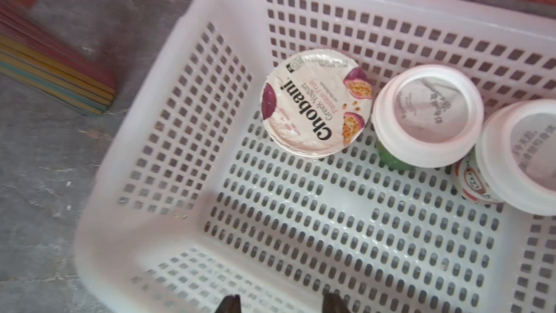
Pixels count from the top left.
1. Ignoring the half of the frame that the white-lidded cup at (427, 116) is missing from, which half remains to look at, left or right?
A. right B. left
A
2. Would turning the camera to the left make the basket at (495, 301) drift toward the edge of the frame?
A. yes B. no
A
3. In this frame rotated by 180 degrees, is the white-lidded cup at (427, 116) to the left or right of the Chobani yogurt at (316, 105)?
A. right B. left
B
